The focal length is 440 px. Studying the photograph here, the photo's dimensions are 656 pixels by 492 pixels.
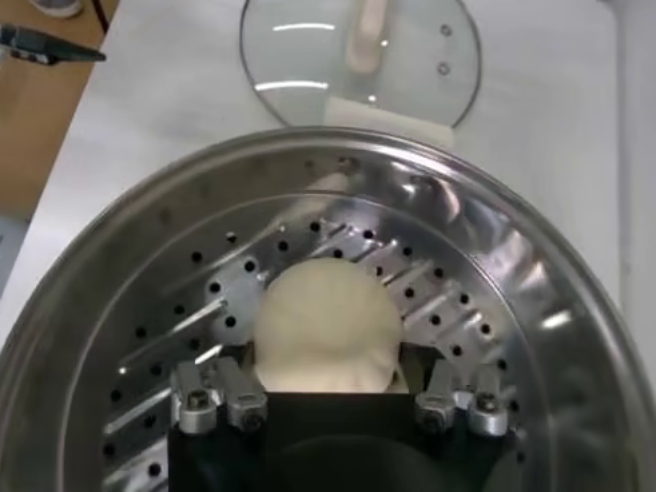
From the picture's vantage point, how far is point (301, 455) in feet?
0.416

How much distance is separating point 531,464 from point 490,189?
0.163m

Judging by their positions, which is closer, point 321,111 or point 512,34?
point 321,111

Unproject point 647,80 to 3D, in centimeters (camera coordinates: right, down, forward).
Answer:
(39.1, -20.2, 55.3)

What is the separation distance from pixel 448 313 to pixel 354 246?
0.072 meters

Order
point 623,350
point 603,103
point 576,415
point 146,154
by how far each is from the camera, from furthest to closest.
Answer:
point 603,103
point 146,154
point 576,415
point 623,350

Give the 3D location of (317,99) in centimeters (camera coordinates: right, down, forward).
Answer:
(-1.3, -16.0, 48.0)

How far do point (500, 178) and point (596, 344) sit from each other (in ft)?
1.003

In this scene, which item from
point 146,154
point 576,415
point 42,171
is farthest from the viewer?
point 42,171

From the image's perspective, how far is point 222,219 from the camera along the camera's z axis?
27.3 cm

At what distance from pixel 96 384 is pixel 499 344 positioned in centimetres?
23.8

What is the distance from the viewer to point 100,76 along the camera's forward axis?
0.455 m

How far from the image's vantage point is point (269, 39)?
49.4 cm

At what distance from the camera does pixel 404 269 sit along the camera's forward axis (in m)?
0.282

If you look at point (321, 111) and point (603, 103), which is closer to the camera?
point (321, 111)

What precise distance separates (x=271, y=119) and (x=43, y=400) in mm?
348

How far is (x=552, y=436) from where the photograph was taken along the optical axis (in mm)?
252

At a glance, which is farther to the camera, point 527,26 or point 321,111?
point 527,26

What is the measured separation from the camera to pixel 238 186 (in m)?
0.250

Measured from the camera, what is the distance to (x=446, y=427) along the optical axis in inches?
5.71

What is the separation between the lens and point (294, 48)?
0.495 metres

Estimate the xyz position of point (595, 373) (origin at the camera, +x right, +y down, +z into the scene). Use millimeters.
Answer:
(130, 62, 219)

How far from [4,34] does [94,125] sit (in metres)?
0.177
